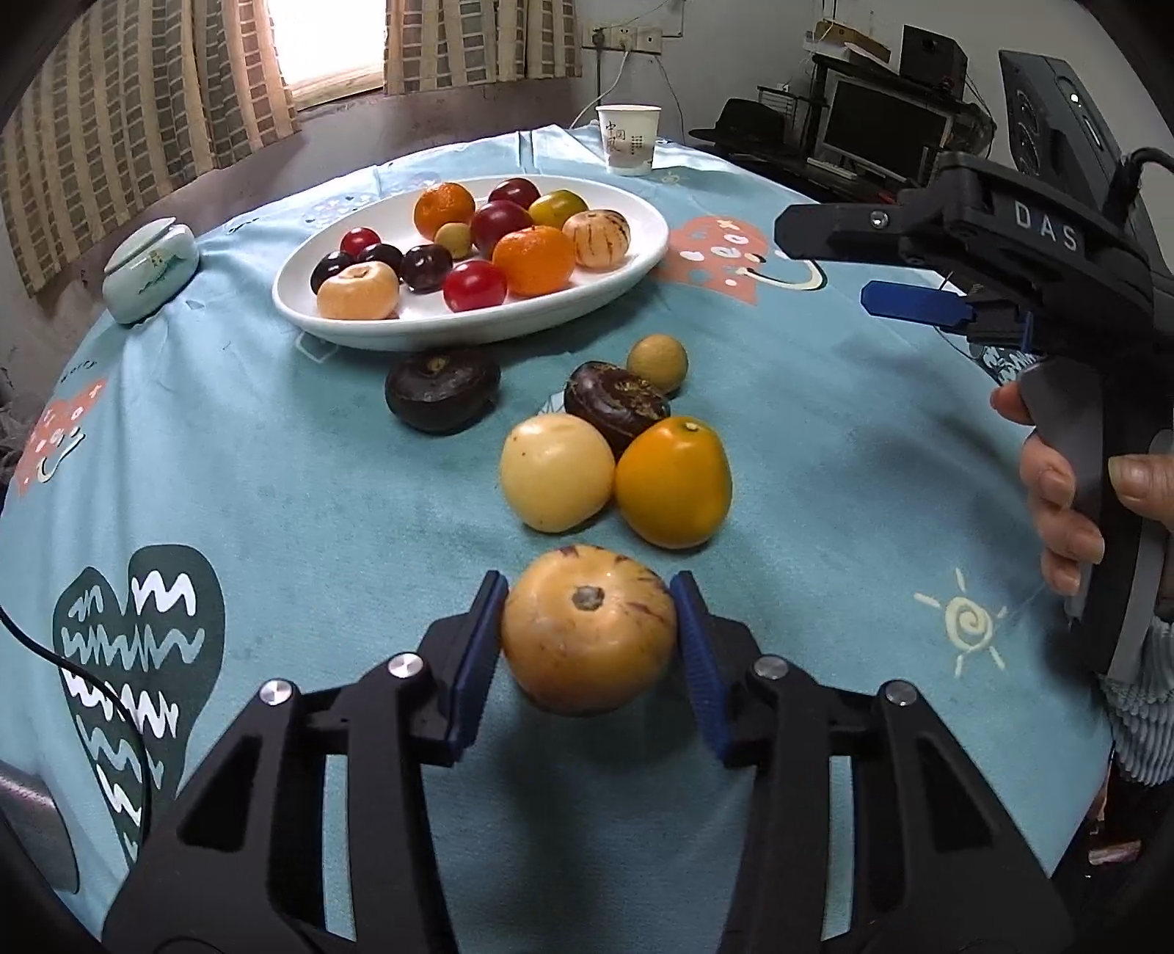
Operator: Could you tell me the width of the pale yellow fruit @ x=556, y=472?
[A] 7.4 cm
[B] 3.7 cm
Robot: [B]
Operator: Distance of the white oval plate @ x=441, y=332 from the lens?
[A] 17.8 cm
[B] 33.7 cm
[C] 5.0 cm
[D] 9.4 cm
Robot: [A]
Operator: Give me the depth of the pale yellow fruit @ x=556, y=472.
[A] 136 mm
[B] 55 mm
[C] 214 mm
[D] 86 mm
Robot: [A]
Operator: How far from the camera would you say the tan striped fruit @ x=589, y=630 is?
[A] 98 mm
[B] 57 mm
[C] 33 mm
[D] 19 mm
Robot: [A]
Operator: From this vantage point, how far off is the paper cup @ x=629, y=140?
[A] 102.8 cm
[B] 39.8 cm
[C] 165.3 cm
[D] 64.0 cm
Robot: [B]
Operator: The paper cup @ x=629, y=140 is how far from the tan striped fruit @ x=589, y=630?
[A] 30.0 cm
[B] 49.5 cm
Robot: [B]
